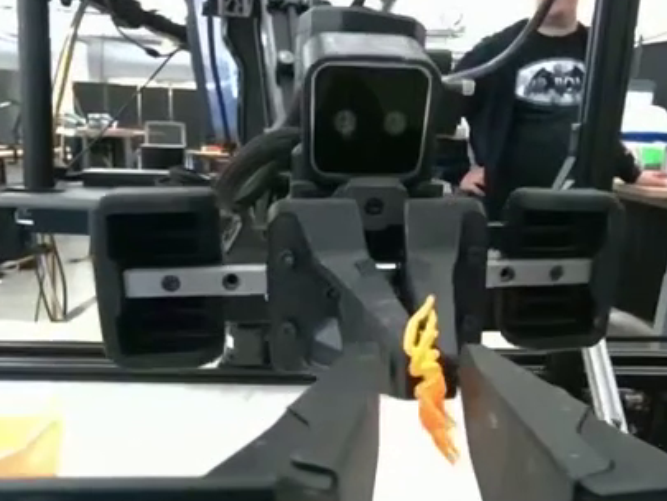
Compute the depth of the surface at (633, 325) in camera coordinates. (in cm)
292.6 cm
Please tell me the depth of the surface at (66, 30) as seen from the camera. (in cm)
106.0 cm
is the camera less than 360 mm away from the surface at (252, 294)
yes
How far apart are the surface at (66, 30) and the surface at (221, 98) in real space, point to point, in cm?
43.7 cm
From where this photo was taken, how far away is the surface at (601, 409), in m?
0.509 m
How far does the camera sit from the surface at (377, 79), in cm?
18.8 cm
